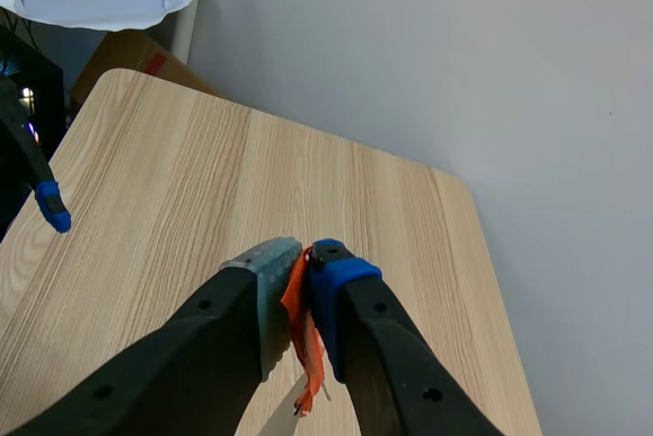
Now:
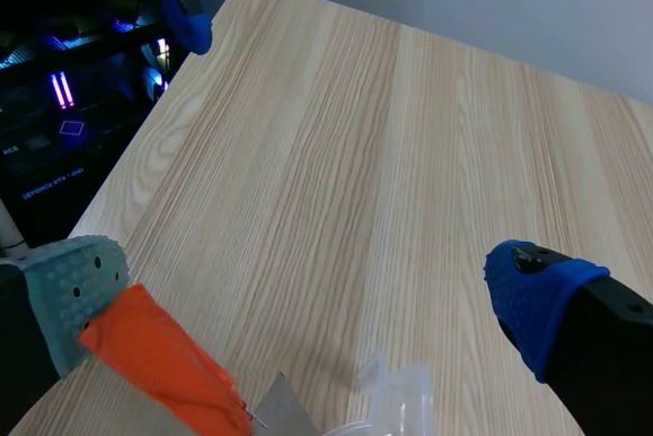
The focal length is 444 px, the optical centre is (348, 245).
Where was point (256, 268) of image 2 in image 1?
[122, 337]
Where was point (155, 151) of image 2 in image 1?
[29, 242]
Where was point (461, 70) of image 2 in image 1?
[301, 150]
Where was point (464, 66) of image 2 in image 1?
[303, 146]
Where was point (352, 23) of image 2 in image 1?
[209, 109]
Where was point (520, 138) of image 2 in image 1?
[344, 209]
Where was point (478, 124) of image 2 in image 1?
[311, 199]
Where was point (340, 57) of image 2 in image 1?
[196, 143]
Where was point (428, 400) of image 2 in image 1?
[256, 425]
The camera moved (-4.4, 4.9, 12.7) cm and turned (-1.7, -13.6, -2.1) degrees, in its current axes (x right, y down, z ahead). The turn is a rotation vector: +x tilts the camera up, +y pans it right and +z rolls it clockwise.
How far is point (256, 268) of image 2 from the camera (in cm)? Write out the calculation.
Same point in image 1: (122, 337)
Lens distortion: small
Without the rotation = (122, 337) rotated by (1.7, 13.6, 2.1) degrees = (241, 310)
Parallax in y = 310 - 268 = 42 px
Pixels from centre = 310 - 245 = 65 px
Depth = (focal length * move down - pixels from centre * move ahead) / parallax = (444 * 4.9 - 65 * 12.7) / 42 = (2175.6 - 825.5) / 42 = 1350.1 / 42 = 32.1 cm
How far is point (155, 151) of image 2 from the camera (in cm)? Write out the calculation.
Same point in image 1: (29, 242)
Lens distortion: small
Without the rotation = (29, 242) rotated by (1.7, 13.6, 2.1) degrees = (168, 221)
Parallax in y = 221 - 151 = 70 px
Pixels from centre = 221 - 245 = -24 px
Depth = (focal length * move down - pixels from centre * move ahead) / parallax = (444 * 4.9 - (-24) * 12.7) / 70 = (2175.6 - (-304.8)) / 70 = 2480.4 / 70 = 35.4 cm
